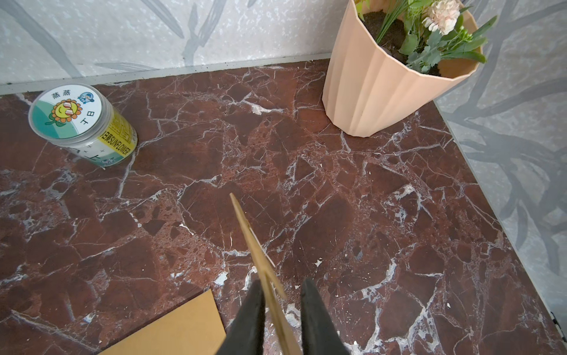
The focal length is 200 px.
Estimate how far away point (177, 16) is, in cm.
34.7
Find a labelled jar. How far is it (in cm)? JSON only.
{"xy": [71, 116], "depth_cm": 25.6}
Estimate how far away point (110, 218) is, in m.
0.305
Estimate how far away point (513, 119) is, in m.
0.424
